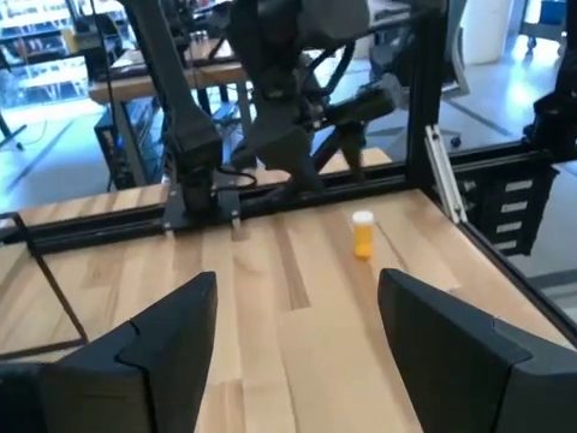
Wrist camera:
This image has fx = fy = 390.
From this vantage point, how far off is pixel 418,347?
8.5 centimeters
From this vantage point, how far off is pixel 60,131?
372.8 centimeters
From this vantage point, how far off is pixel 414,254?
52.9 centimeters
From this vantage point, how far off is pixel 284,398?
36.6 centimeters
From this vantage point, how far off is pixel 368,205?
64.3 centimeters
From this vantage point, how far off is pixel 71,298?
51.0 centimeters
